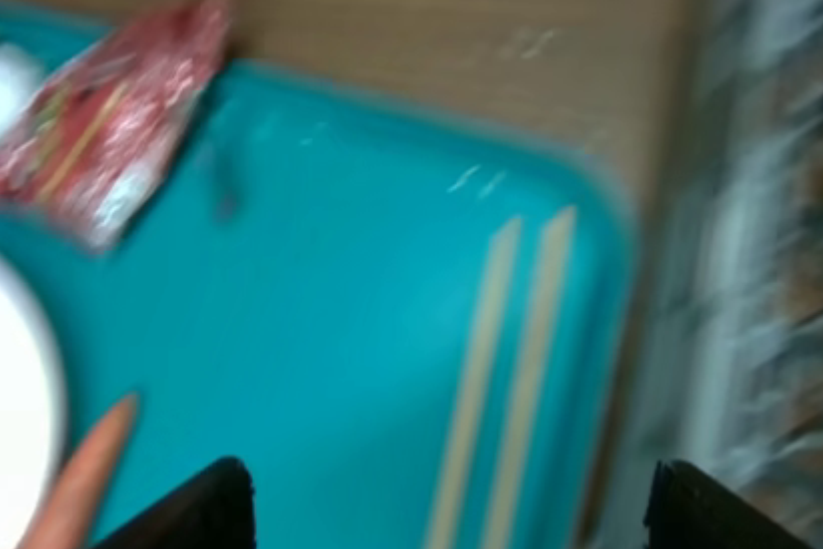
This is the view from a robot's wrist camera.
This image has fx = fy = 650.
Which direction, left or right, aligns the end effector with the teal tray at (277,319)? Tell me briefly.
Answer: Looks like left.
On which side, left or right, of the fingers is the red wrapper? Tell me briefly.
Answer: Left.
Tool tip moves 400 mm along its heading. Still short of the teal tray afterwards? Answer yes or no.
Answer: No.
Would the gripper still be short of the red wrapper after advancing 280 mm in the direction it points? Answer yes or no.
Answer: No.
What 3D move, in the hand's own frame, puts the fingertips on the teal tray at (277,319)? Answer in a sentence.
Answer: It's 82 mm to the left, 82 mm down and 191 mm forward in the gripper's frame.
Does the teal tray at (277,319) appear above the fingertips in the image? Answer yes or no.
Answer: Yes.
